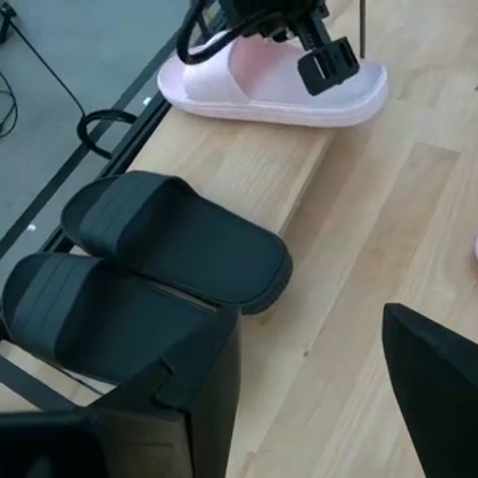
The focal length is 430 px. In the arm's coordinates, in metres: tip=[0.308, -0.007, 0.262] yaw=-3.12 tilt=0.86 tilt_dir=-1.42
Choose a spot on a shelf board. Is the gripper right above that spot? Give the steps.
Shelf board: pixel (267, 156)
Going straight down, the gripper lands at: (338, 426)
Gap right in the picture ≈ -0.052 m
Gap up in the picture ≈ 0.253 m
Picture right, in the arm's axes = (cos(yaw), sin(yaw)) = (cos(-3.12), sin(-3.12)) = (-1.000, -0.022)
Picture up, in the arm's axes = (-sin(yaw), cos(yaw)) = (0.022, -1.000)
Move = gap right × picture right + gap up × picture up = -0.052 × (-1.000, -0.022) + 0.253 × (0.022, -1.000) = (0.058, -0.252) m
Target = tip + move = (0.308, -0.007) + (0.058, -0.252) = (0.366, -0.259) m
Distance to move = √(0.058² + (-0.252)²) = 0.259 m
Lined up (within 0.02 m)? 0.259 ≥ 0.02, so no
